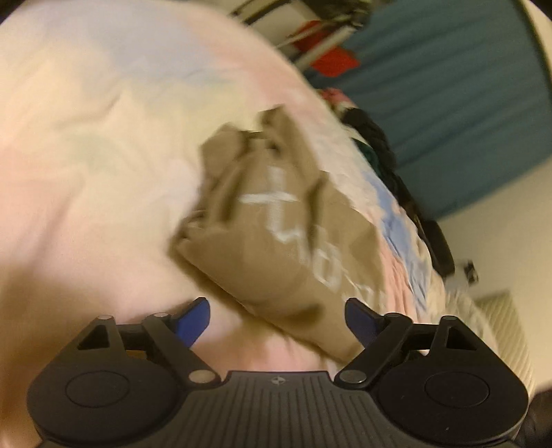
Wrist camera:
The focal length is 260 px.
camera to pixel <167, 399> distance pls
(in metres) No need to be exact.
0.05 metres.

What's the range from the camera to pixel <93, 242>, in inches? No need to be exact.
5 inches.

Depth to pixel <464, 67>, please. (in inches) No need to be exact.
43 inches.

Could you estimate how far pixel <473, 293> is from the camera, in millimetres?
1446 millimetres.

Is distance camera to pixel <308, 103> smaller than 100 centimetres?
Yes.

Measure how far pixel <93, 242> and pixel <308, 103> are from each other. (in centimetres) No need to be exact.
58 centimetres.

